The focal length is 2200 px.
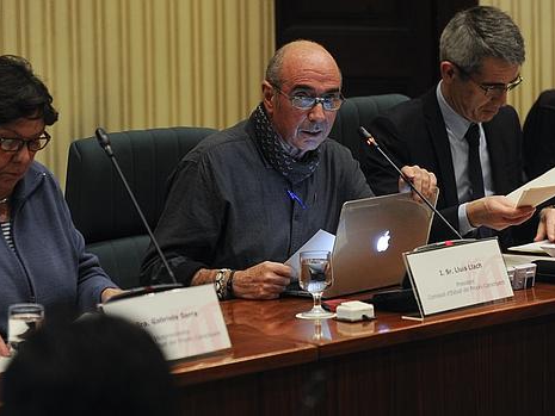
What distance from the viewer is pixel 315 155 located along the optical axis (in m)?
5.94

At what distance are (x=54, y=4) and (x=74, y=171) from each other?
1.70 meters

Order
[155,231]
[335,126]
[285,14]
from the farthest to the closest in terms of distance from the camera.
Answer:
[285,14]
[335,126]
[155,231]

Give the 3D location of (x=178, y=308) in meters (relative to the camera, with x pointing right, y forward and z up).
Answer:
(-0.18, 4.06, -0.18)

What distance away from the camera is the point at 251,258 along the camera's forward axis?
18.7 feet

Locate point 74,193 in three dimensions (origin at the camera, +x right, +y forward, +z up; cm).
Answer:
(-57, 619, 4)

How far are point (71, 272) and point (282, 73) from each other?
0.93m

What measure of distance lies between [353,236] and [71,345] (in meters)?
3.41

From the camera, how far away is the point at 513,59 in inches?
254

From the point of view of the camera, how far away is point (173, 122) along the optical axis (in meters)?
8.39

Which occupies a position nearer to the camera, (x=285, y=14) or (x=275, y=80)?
(x=275, y=80)

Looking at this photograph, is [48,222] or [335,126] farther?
[335,126]

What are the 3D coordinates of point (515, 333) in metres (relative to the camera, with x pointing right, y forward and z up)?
(0.56, 5.17, -0.29)

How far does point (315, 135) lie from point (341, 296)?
585mm

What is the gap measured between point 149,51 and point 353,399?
152 inches

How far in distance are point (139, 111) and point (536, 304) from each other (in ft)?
10.8

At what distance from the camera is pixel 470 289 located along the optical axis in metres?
5.03

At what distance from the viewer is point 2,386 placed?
5.71ft

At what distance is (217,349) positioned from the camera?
423 centimetres

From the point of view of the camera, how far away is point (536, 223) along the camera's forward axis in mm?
6842

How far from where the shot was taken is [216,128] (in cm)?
860

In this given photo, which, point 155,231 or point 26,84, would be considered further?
point 155,231

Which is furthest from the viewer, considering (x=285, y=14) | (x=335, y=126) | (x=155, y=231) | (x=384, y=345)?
(x=285, y=14)
